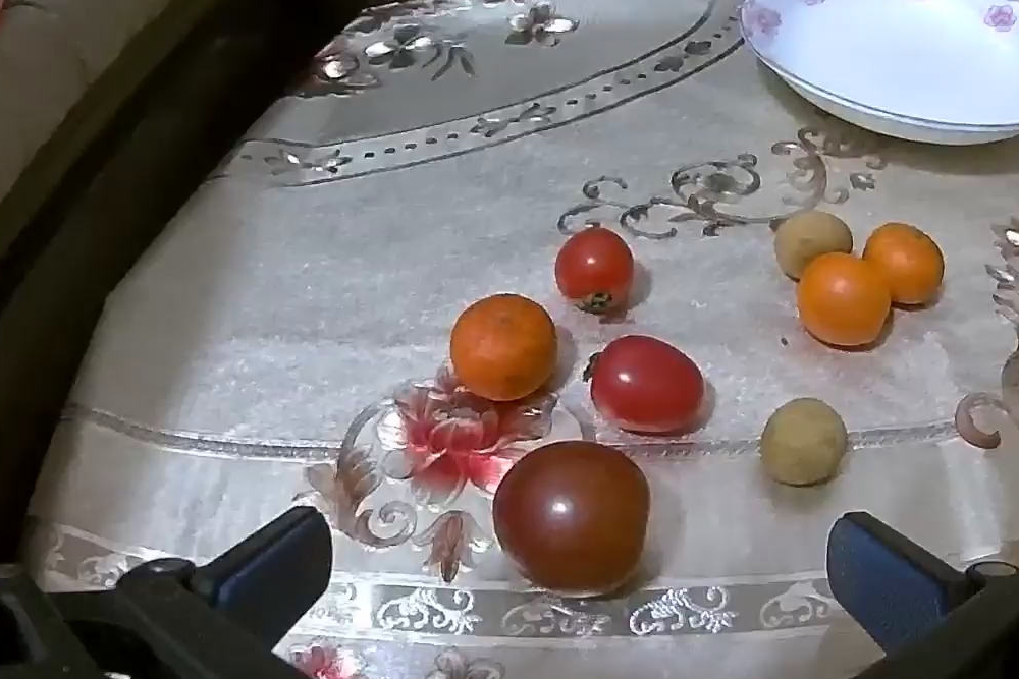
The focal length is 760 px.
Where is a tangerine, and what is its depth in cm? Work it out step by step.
Location: (501, 343)
Opposite edges: (449, 348), (556, 348)
Apparent size = 556 - 449 = 107 px
Actual size ≈ 3.4 cm
Distance = focal length × actual size / apparent size = 760 × 3.4 / 107 = 24.1 cm
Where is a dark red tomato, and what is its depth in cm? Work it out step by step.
Location: (592, 265)
Opposite edges: (585, 310), (603, 228)
Apparent size = √((603 - 585)² + (310 - 228)²) = 84 px
Actual size ≈ 2.9 cm
Distance = focal length × actual size / apparent size = 760 × 2.9 / 84 = 26.2 cm
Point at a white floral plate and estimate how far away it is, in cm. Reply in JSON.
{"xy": [926, 54], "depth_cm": 35.8}
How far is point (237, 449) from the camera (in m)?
0.24
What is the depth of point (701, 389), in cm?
23.0
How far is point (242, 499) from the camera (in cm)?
22.4
